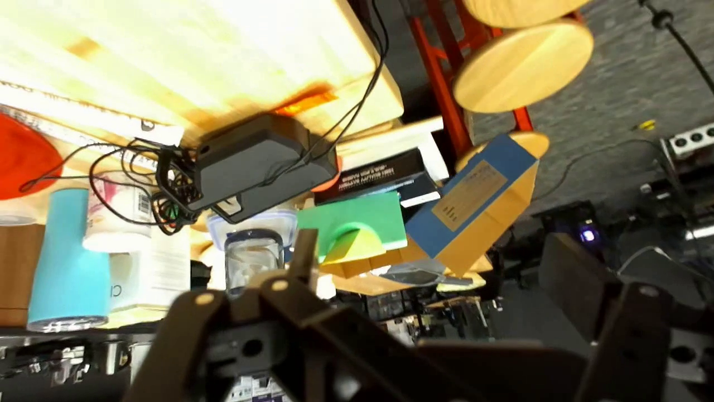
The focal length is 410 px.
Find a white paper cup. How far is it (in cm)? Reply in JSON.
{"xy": [112, 235], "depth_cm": 50.1}
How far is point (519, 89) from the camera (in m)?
1.138
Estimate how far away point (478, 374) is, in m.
0.084
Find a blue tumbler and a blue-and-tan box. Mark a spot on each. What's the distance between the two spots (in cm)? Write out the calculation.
Blue tumbler: pixel (70, 285), depth ≈ 51.2 cm
Blue-and-tan box: pixel (457, 225), depth ≈ 64.8 cm
Gap in the image plane ≈ 52.2 cm
Depth gap = 64.8 − 51.2 = 13.6 cm
Total distance = √(gap in the image plane² + depth gap²) = √(52.2² + 13.6²) = 53.9 cm
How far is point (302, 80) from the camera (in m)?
0.419
